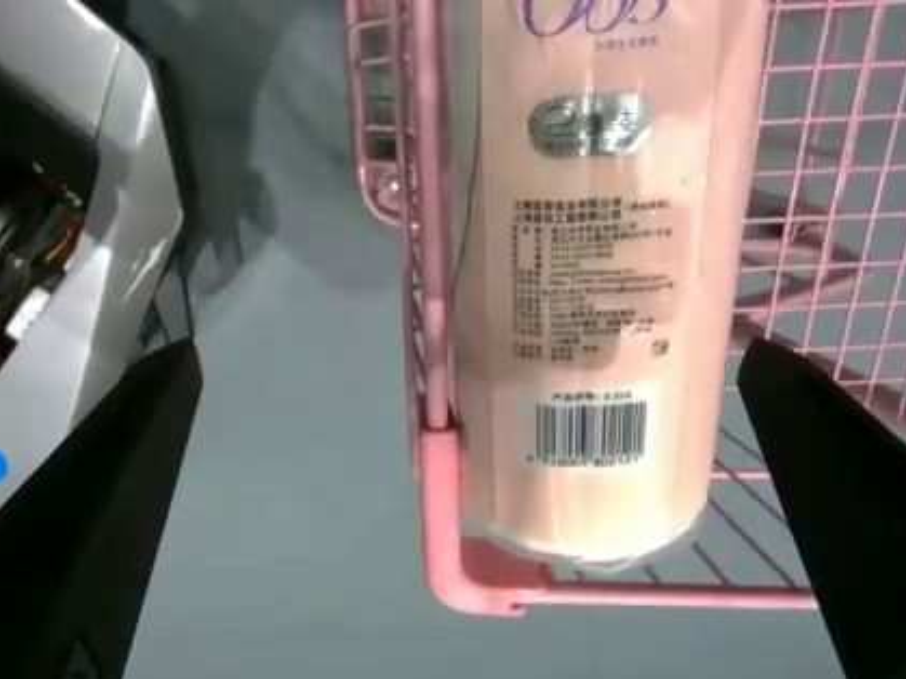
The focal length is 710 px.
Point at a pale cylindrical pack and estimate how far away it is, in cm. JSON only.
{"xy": [602, 87], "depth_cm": 15.5}
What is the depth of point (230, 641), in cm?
120.5
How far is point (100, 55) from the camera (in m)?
0.59
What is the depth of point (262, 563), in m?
1.11
